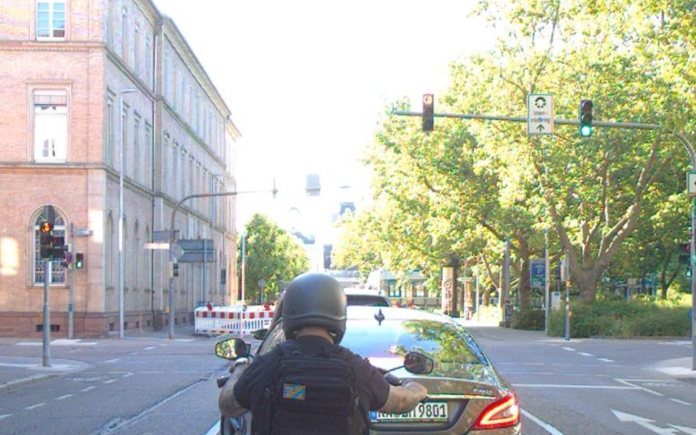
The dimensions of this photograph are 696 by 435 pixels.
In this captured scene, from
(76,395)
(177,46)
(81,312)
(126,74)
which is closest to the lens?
(76,395)

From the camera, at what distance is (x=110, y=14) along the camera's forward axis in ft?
164

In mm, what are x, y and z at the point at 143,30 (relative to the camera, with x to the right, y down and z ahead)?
(-8747, -7609, 57642)

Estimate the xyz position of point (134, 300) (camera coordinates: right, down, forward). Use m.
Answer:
(-8.82, 3.26, 55.29)

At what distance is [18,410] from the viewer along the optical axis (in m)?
18.8

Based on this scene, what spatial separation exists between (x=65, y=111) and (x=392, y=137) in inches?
1150

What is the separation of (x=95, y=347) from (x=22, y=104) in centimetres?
1216

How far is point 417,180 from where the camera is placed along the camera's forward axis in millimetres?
76541

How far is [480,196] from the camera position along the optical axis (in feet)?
230

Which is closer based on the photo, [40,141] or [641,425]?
[641,425]

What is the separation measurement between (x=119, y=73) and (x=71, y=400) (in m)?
32.6

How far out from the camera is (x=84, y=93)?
1917 inches

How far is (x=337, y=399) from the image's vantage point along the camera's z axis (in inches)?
189

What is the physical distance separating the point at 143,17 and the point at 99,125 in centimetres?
1043

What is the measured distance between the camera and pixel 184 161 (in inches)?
2763

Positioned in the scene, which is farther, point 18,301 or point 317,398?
point 18,301

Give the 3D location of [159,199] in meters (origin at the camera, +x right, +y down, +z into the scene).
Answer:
(-8.53, -0.78, 60.89)

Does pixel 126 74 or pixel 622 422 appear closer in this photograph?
pixel 622 422

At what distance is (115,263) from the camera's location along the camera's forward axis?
167 ft

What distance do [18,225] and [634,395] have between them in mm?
31339

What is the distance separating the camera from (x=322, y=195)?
5211 cm

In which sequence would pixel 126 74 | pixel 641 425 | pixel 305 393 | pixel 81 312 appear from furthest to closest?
pixel 126 74 > pixel 81 312 > pixel 641 425 > pixel 305 393

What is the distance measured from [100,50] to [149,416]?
107 feet
